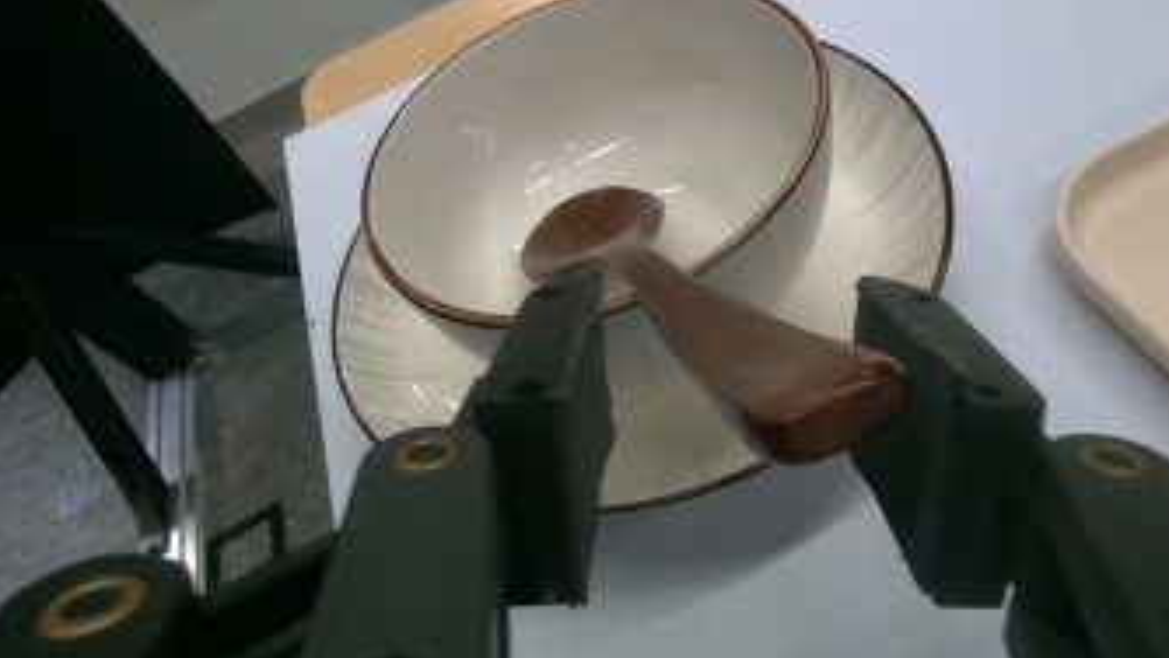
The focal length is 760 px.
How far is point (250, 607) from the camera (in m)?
0.07
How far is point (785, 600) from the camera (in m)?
0.18
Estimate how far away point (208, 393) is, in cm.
122.2
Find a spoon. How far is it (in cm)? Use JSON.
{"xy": [796, 418], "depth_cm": 8.1}
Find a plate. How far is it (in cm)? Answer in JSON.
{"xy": [407, 369], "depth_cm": 21.9}
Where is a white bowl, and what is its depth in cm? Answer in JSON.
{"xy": [645, 85], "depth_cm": 21.4}
